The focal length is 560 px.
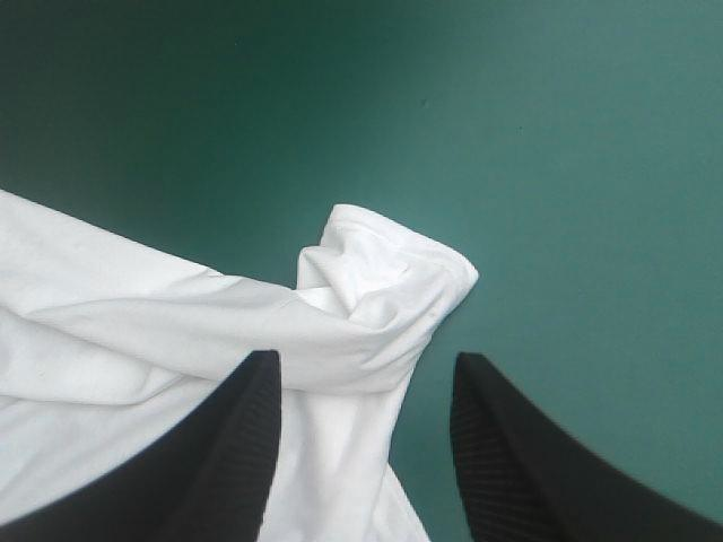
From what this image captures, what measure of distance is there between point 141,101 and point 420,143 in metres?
0.208

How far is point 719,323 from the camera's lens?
34.5 cm

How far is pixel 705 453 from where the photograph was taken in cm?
32.6

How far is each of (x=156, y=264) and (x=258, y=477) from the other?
0.300 meters

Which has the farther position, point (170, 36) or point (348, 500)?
point (170, 36)

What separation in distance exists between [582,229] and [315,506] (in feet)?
0.787

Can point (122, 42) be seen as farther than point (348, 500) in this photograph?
Yes

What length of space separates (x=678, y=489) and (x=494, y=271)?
16.0 cm

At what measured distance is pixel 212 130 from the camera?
405mm

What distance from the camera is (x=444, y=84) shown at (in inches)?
15.92

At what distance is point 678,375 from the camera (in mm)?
339

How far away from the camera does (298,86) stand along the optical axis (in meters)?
0.411

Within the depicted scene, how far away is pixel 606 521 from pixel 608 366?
1.012 ft

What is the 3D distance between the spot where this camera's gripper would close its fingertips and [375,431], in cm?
23.2

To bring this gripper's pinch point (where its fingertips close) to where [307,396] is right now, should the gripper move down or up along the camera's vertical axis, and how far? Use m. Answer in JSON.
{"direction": "down", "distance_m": 0.063}

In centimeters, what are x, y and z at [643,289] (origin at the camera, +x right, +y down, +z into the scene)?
(17.8, 2.8, 35.4)

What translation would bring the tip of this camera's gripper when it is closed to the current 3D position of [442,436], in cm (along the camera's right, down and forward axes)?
(4.8, 8.3, 21.5)

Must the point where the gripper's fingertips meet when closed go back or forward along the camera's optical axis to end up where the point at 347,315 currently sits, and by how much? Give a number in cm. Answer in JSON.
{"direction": "forward", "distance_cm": 22.6}

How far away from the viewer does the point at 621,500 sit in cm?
6.9

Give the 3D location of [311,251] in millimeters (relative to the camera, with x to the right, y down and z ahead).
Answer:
(-32, 4, 361)

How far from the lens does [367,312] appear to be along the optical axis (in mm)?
339

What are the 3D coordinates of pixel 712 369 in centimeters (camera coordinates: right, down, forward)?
(21.1, 7.5, 33.8)

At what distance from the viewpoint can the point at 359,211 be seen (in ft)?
1.215

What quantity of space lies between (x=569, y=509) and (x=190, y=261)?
13.30 inches
